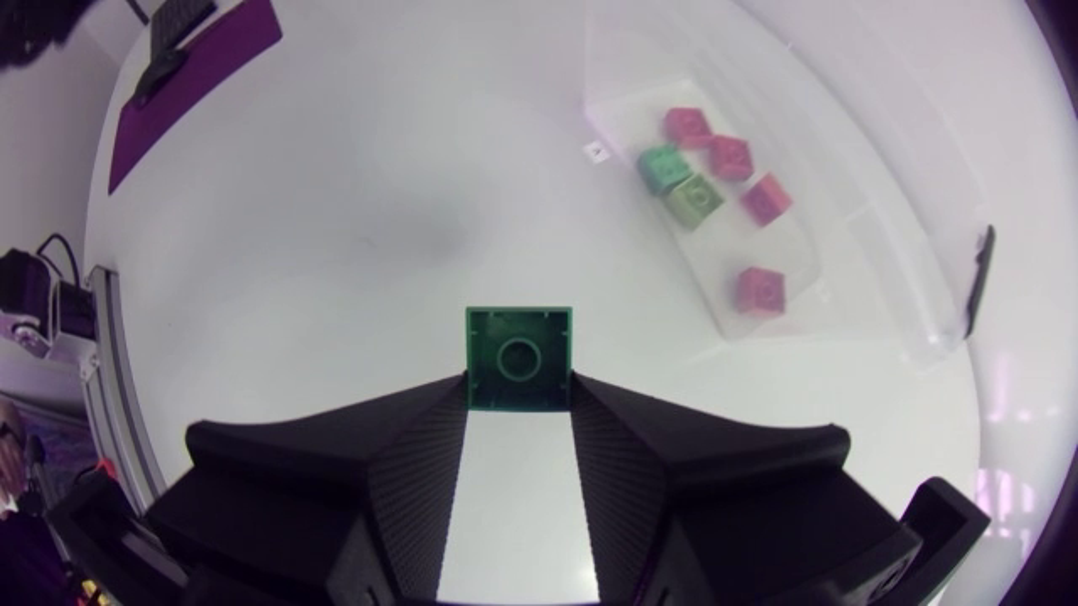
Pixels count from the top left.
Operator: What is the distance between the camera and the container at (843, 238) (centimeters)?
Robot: 10.6 centimeters
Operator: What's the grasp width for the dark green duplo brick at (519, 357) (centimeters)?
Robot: 2.9 centimeters
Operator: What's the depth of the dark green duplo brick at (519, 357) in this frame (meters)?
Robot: 0.107 meters
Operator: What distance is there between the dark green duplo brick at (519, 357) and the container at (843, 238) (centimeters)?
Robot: 12.6 centimeters
